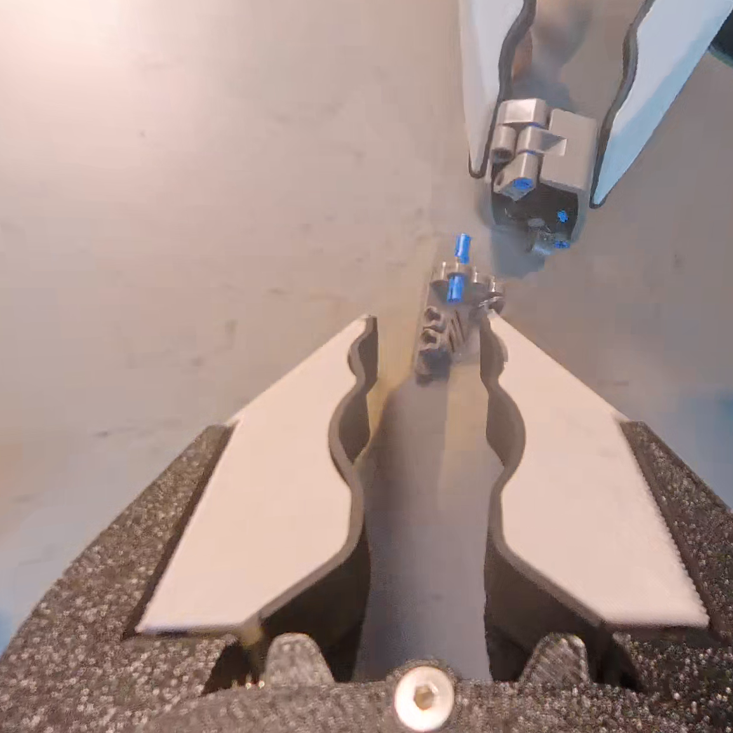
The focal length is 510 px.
Seen from the camera, the block @ (545,154) lies at a depth of 145 mm.
Taking depth into account, pixel (421,608) and the block @ (545,154) are 138 mm apart.
The distance separating pixel (498,214) and pixel (289,86) is roughly 84 mm.
Of pixel (421,608) and pixel (498,214), the one with the larger depth is pixel (498,214).
From where the picture was taken, pixel (286,495) is about 83 mm away.
From pixel (40,221) to pixel (391,479) it is 119 mm.
Pixel (286,495) and pixel (356,587) sit about 18 mm from each other.
Between pixel (356,587) and pixel (391,479), the one more in the foreground is pixel (356,587).
